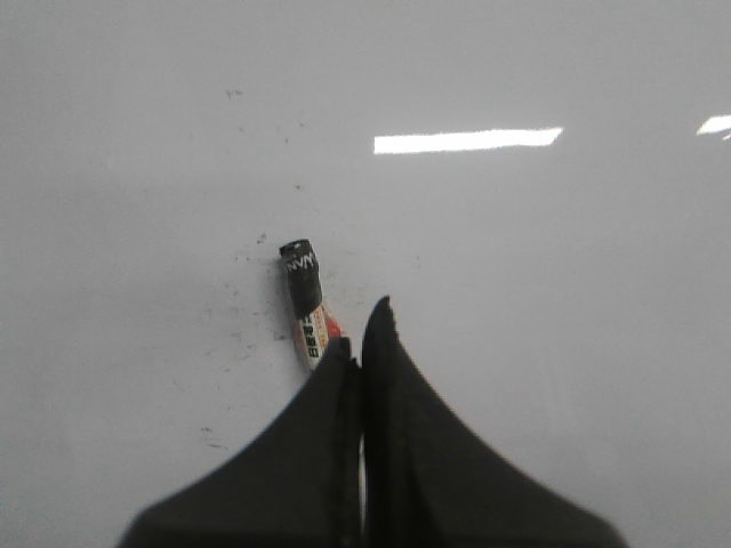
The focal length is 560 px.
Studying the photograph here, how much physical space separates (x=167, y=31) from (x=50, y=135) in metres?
0.095

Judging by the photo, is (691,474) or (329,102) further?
(691,474)

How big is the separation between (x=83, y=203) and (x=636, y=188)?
1.156ft

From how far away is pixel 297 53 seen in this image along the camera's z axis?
342 mm

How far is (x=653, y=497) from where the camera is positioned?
0.400 meters

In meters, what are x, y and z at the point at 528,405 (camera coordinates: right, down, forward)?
(0.111, 0.108, 0.386)

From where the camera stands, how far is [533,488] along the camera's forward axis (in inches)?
2.66

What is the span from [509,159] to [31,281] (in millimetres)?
313

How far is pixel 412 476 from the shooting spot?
2.76 inches

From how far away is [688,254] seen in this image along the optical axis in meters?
0.377

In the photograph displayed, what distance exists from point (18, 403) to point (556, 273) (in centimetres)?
36.3

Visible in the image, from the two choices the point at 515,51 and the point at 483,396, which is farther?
the point at 483,396

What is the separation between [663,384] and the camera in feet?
1.272

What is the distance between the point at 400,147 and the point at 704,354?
25.2cm

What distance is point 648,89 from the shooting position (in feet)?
1.176

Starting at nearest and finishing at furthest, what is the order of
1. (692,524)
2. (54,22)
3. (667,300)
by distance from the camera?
(54,22)
(667,300)
(692,524)

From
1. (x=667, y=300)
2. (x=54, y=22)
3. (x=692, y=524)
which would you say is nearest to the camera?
(x=54, y=22)

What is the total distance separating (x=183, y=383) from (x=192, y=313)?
0.157ft

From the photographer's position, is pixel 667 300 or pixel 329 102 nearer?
pixel 329 102

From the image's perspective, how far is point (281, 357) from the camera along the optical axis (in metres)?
0.373

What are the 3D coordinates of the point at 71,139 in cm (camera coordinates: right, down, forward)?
(-17.9, -6.6, 34.3)

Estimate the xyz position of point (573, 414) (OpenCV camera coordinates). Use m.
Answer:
(0.143, 0.114, 0.388)

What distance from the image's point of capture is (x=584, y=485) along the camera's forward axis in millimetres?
395
